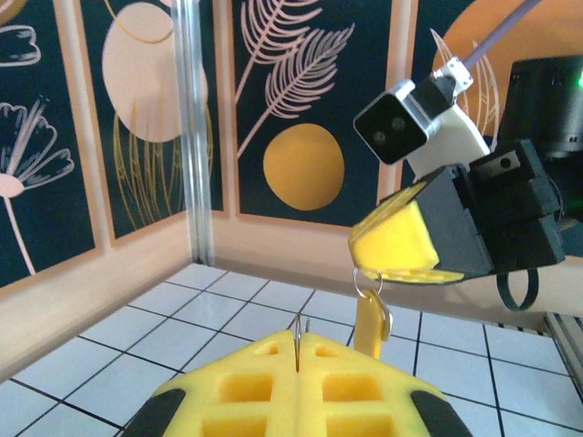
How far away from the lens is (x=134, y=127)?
66.7 centimetres

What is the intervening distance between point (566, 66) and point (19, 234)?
62.4cm

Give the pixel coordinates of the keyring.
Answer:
(298,335)

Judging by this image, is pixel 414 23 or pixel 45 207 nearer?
pixel 45 207

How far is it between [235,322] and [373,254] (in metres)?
0.475

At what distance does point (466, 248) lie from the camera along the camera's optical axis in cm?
18.4

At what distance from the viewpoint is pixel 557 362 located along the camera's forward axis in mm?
518

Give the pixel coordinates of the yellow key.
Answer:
[368,323]

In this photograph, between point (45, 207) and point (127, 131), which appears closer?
point (45, 207)

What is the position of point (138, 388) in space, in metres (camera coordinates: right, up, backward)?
(-0.196, -0.218, -0.464)

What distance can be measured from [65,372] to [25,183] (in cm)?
26.7

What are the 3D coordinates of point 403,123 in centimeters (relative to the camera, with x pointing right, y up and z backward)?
(7.1, 6.1, -22.4)

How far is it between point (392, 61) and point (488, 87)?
0.541ft

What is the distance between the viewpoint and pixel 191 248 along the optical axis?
87.9cm

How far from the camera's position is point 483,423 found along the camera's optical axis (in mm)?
417

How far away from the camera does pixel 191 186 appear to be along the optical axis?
83.0 centimetres

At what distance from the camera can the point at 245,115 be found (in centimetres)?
76.0

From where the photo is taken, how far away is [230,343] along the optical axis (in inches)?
21.84

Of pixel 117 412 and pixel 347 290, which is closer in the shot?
pixel 117 412
